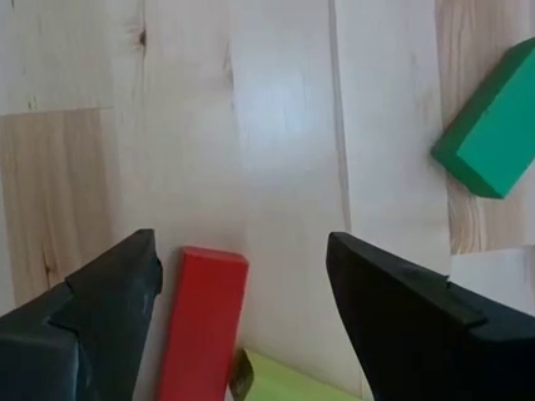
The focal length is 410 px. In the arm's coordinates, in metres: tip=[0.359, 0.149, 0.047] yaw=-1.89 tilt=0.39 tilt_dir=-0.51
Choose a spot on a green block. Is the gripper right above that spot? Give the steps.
Green block: pixel (525, 98)
Spot straight below the gripper: (226, 227)
Gap right in the image ≈ 0.116 m
Gap up in the image ≈ 0.050 m
Image right, in the arm's axes = (cos(yaw), sin(yaw)) = (cos(-1.89), sin(-1.89)) = (-0.314, -0.949)
Image up, in the arm's axes = (-sin(yaw), cos(yaw)) = (0.949, -0.314)
Move = gap right * image right + gap up * image up = 0.116 * (-0.314, -0.949) + 0.050 * (0.949, -0.314) = (0.011, -0.126) m
New position = tip + move = (0.359, 0.149) + (0.011, -0.126) = (0.370, 0.023) m
Distance to move = sqrt(0.011^2 + (-0.126)^2) = 0.126 m
Lined up (within 0.02 m)? 0.126 >= 0.02, so no
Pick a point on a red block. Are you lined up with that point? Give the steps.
Red block: pixel (208, 298)
Spot straight below the gripper: (226, 227)
Gap right in the image ≈ -0.008 m
Gap up in the image ≈ -0.024 m
Image right, in the arm's axes = (cos(yaw), sin(yaw)) = (cos(-1.89), sin(-1.89)) = (-0.314, -0.949)
Image up, in the arm's axes = (-sin(yaw), cos(yaw)) = (0.949, -0.314)
Move = gap right * image right + gap up * image up = -0.008 * (-0.314, -0.949) + (-0.024) * (0.949, -0.314) = (-0.020, 0.015) m
New position = tip + move = (0.359, 0.149) + (-0.020, 0.015) = (0.339, 0.164) m
Distance to move = sqrt((-0.020)^2 + 0.015^2) = 0.025 m
Lined up (within 0.02 m)? 0.025 >= 0.02, so no
